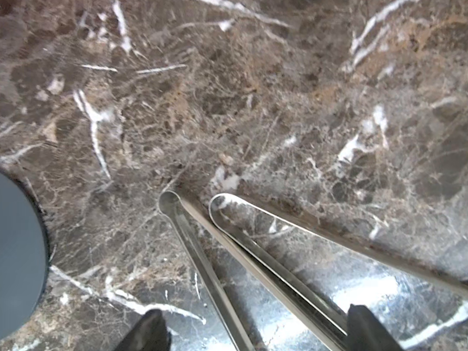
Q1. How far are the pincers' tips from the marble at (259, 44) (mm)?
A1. The gap is 174 mm.

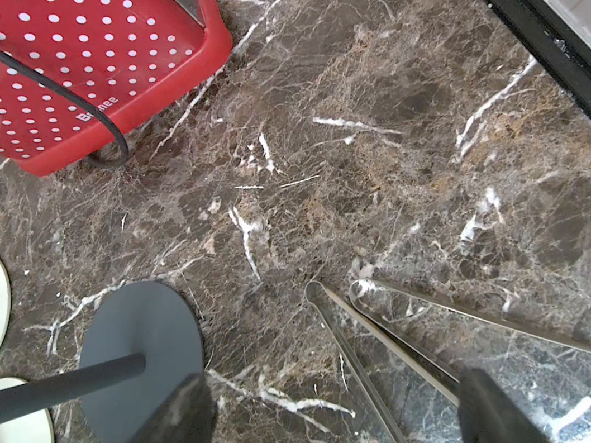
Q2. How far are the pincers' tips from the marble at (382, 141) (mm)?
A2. The gap is 249 mm.

